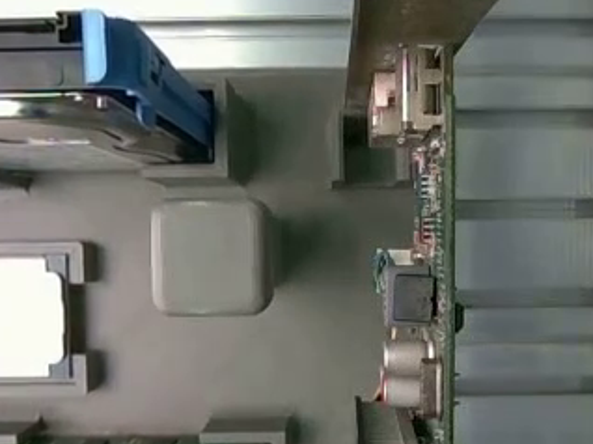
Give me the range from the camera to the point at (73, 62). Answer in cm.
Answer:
Somewhere near 17.5 centimetres.
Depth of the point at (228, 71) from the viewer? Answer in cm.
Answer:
Roughly 32.9 centimetres.
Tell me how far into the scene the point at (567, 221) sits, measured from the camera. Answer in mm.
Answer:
Depth: 317 millimetres.
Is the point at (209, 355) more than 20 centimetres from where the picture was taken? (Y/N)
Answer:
Y
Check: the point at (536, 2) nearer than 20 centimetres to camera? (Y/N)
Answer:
N
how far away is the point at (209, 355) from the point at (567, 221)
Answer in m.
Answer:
Close to 0.168 metres.
